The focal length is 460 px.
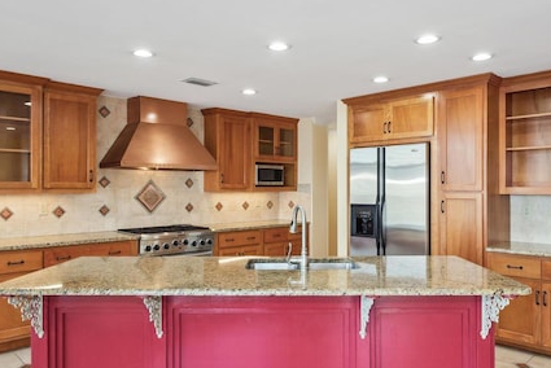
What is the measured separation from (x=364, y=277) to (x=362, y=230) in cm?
224

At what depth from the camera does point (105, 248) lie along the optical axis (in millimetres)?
4321

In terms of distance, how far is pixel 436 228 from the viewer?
4.21 metres

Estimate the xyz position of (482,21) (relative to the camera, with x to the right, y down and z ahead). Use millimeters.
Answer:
(1219, -955, 2669)

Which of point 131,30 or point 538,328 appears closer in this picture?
point 131,30

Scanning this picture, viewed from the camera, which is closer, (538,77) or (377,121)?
(538,77)

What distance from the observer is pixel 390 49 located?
3.22m

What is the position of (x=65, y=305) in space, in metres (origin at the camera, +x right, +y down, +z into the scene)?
(-1.14, 0.66, 2.52)

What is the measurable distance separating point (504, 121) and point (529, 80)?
1.27ft

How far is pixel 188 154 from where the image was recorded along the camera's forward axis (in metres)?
5.07

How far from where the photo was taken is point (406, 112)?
174 inches

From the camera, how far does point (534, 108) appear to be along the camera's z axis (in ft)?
13.5

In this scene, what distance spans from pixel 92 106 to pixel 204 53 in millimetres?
1773

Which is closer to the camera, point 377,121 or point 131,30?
point 131,30

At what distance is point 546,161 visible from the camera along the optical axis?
409 centimetres

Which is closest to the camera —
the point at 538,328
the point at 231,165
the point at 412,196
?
the point at 538,328

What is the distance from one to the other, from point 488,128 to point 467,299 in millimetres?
2004

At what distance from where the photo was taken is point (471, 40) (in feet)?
9.87

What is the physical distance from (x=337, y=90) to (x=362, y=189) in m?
1.03

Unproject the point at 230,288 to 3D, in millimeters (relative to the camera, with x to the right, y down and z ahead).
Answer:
(-219, 506, 2223)

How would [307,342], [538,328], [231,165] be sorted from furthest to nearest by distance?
1. [231,165]
2. [538,328]
3. [307,342]

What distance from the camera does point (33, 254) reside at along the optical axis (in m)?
3.85

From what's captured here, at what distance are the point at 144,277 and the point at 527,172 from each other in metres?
3.53
